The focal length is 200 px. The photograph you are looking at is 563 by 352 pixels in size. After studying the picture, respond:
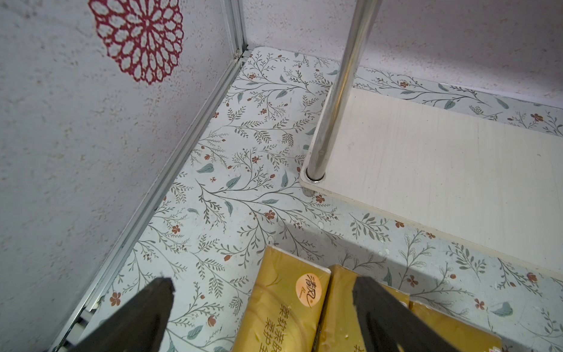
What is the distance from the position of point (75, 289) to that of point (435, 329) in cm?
50.0

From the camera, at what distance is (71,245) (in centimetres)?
28.5

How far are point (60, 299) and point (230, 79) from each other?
1.626ft

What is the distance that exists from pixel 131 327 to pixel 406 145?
0.358 metres

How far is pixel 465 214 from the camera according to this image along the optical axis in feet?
0.904

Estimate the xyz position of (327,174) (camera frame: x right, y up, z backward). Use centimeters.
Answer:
(6.5, 0.3, -29.9)

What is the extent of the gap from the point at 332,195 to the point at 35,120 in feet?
1.221

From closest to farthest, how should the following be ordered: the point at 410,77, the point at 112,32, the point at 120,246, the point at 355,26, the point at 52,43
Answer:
the point at 355,26 → the point at 52,43 → the point at 112,32 → the point at 120,246 → the point at 410,77

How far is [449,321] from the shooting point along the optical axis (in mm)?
223

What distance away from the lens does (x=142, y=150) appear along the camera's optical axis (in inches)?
14.22

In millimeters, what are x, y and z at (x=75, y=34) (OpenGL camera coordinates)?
(-250, 162, -226)

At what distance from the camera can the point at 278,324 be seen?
0.216m

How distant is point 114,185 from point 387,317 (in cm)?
40.8

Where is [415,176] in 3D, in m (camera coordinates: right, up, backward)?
(0.187, -0.001, -0.297)

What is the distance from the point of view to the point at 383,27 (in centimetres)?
43.5

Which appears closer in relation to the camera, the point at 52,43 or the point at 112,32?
the point at 52,43

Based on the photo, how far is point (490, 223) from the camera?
0.271m

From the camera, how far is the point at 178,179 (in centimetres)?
36.6

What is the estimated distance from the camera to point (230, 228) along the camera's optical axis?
1.093 ft

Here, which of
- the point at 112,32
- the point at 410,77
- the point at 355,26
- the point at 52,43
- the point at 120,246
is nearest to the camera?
the point at 355,26

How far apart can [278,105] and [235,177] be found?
17.9 centimetres

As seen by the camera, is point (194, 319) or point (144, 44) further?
point (144, 44)
